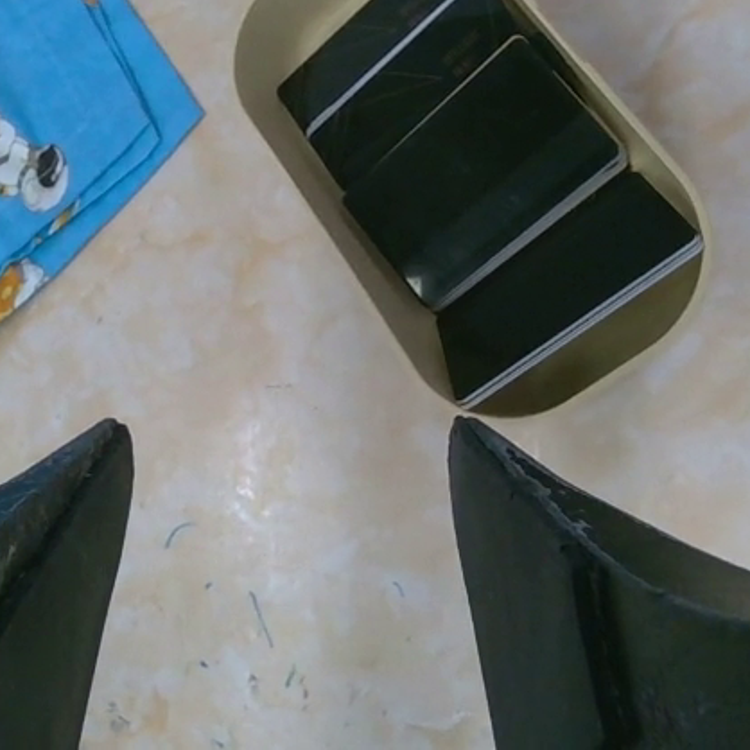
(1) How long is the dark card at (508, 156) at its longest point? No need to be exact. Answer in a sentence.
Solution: The estimated length of the dark card at (508, 156) is 3 inches.
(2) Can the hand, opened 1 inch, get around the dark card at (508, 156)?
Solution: no
